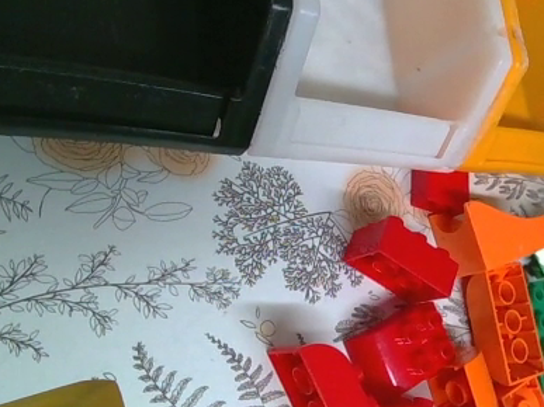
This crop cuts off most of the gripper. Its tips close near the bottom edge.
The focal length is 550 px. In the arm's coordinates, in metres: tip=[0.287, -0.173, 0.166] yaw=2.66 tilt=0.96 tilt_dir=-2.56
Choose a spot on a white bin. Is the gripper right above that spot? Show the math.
White bin: at (401, 77)
Where the gripper would land: (142, 400)
Error right in the image ≈ 0.126 m
Error up in the image ≈ 0.180 m
Image right, in the arm's axes = (cos(yaw), sin(yaw)) = (cos(2.66), sin(2.66)) = (-0.886, 0.463)
Image up, in the arm's axes = (-sin(yaw), cos(yaw)) = (-0.463, -0.886)
Move = error right × image right + error up × image up = 0.126 × (-0.886, 0.463) + 0.180 × (-0.463, -0.886) = (-0.195, -0.101) m
New position = tip + move = (0.287, -0.173) + (-0.195, -0.101) = (0.092, -0.274) m
Length of the move = √((-0.195)² + (-0.101)²) = 0.220 m
Lined up (within 0.02 m)? 0.220 ≥ 0.02, so no
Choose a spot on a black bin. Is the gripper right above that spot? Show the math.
Black bin: at (83, 0)
Where the gripper would land: (142, 400)
Error right in the image ≈ -0.045 m
Error up in the image ≈ 0.165 m
Image right, in the arm's axes = (cos(yaw), sin(yaw)) = (cos(2.66), sin(2.66)) = (-0.886, 0.463)
Image up, in the arm's axes = (-sin(yaw), cos(yaw)) = (-0.463, -0.886)
Move = error right × image right + error up × image up = -0.045 × (-0.886, 0.463) + 0.165 × (-0.463, -0.886) = (-0.037, -0.167) m
New position = tip + move = (0.287, -0.173) + (-0.037, -0.167) = (0.250, -0.340) m
Length of the move = √((-0.037)² + (-0.167)²) = 0.171 m
Lined up (within 0.02 m)? 0.171 ≥ 0.02, so no
